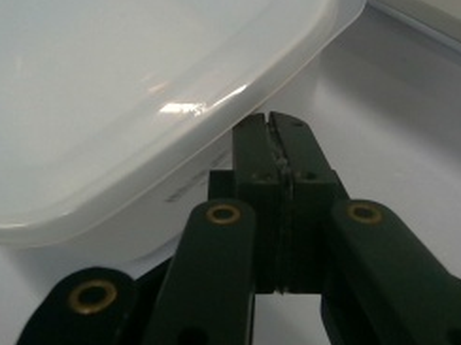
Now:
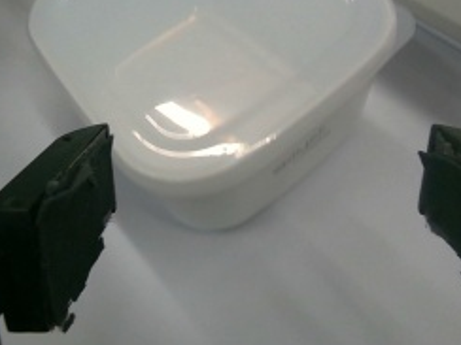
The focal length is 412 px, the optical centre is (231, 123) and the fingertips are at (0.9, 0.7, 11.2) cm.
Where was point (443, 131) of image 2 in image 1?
[273, 117]
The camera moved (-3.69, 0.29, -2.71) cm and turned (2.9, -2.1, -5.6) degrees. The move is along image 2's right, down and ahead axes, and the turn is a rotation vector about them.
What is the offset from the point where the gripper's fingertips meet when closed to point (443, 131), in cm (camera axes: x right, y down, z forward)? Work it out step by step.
In image 1: (273, 117)
Lens distortion: small
With the camera's turn undone = (273, 117) rotated by (-2.9, 2.1, 5.6) degrees = (288, 143)
Disparity in x = 288 - 443 = -155 px
Pixels from centre = 288 - 231 = 57 px
Depth = (focal length * move right - pixels from centre * move ahead) / disparity = (412 * (-3.69) - 57 * (-2.71)) / (-155) = (-1520.28 - (-154.47)) / (-155) = -1365.81 / (-155) = 8.8 cm
Right of the camera = (x - centre x) * depth / focal length = (443 - 231) * 8.8 / 412 = 4.5 cm
Down from the camera = (y - centre y) * depth / focal length = (131 - 123) * 8.8 / 412 = 0.2 cm
Offset = (right, down, depth) - fingertips = (4.5, 0.2, 8.8) - (0.9, 0.7, 11.2) = (3.6, -0.5, -2.4) cm
Between the fingers? maybe
